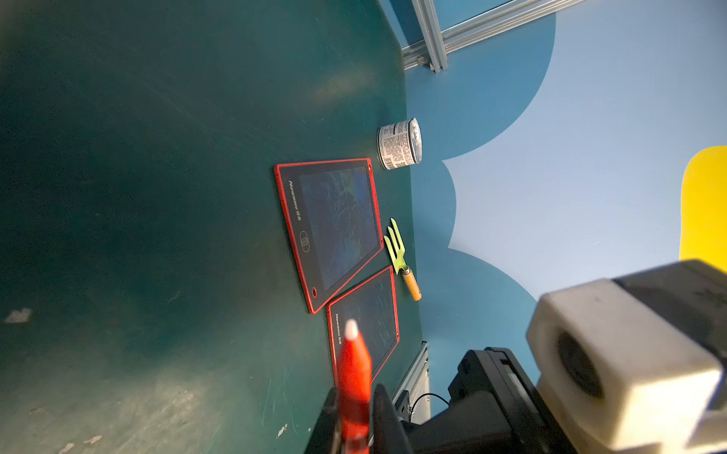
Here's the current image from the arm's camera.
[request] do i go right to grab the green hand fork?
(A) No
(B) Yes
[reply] B
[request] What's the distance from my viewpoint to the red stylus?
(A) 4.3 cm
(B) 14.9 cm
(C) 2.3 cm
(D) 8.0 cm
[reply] D
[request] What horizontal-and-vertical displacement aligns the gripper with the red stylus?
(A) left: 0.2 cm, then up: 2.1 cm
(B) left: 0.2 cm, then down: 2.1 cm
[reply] A
